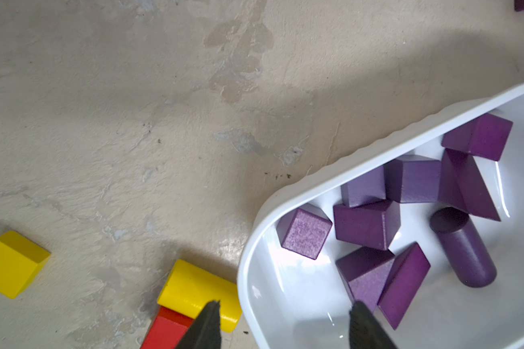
jaw tips to the cylinder @ column 462, row 247 forward along the gripper's pointing direction (cm): 10
TCP lateral offset to the cylinder @ column 462, row 247 (cm): right: 14
